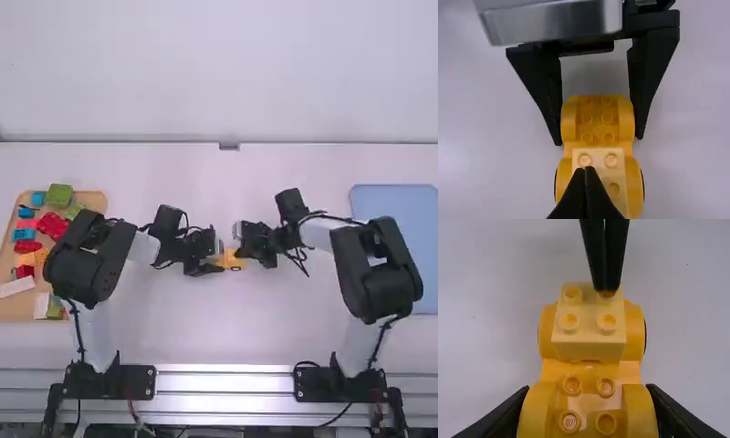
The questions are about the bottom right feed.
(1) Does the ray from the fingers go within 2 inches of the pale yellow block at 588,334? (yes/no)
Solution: Yes
